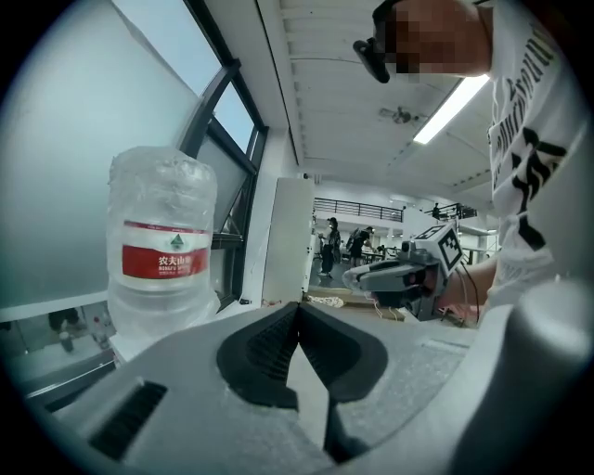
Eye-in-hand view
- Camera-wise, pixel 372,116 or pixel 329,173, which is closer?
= pixel 372,116
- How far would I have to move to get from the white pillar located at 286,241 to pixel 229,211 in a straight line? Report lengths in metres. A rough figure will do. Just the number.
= 0.7
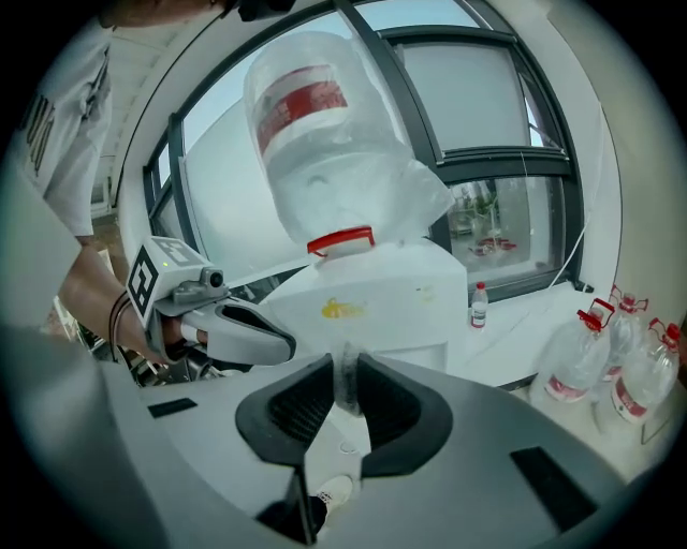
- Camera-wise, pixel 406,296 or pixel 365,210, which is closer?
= pixel 406,296
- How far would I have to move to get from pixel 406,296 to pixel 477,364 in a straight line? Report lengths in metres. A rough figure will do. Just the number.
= 0.6
